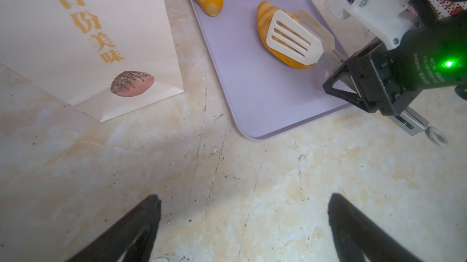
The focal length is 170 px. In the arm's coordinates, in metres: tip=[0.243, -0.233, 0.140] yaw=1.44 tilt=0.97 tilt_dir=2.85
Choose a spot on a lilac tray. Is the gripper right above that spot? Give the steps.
Lilac tray: at (277, 98)
Spot straight below the gripper: (218, 204)
Error right in the picture ≈ 0.086 m
Error up in the picture ≈ 0.142 m
Picture right, in the arm's axes = (cos(yaw), sin(yaw)) = (cos(1.44), sin(1.44)) = (0.130, 0.991)
Picture up, in the arm's axes = (-sin(yaw), cos(yaw)) = (-0.991, 0.130)
Move = error right * picture right + error up * picture up = 0.086 * (0.130, 0.991) + 0.142 * (-0.991, 0.130) = (-0.130, 0.104) m
Goal = tip + move = (0.243, -0.233) + (-0.130, 0.104) = (0.113, -0.129) m
Distance to move = sqrt((-0.130)^2 + 0.104^2) = 0.166 m
Lined up (within 0.02 m)? 0.166 >= 0.02, so no
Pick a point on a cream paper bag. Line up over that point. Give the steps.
Cream paper bag: at (83, 34)
Spot straight below the gripper: (218, 204)
Error right in the picture ≈ -0.116 m
Error up in the picture ≈ 0.105 m
Picture right, in the arm's axes = (cos(yaw), sin(yaw)) = (cos(1.44), sin(1.44)) = (0.130, 0.991)
Picture up, in the arm's axes = (-sin(yaw), cos(yaw)) = (-0.991, 0.130)
Move = error right * picture right + error up * picture up = -0.116 * (0.130, 0.991) + 0.105 * (-0.991, 0.130) = (-0.119, -0.101) m
Goal = tip + move = (0.243, -0.233) + (-0.119, -0.101) = (0.124, -0.334) m
Distance to move = sqrt((-0.119)^2 + (-0.101)^2) = 0.156 m
Lined up to begin with (within 0.02 m)? 0.156 >= 0.02, so no
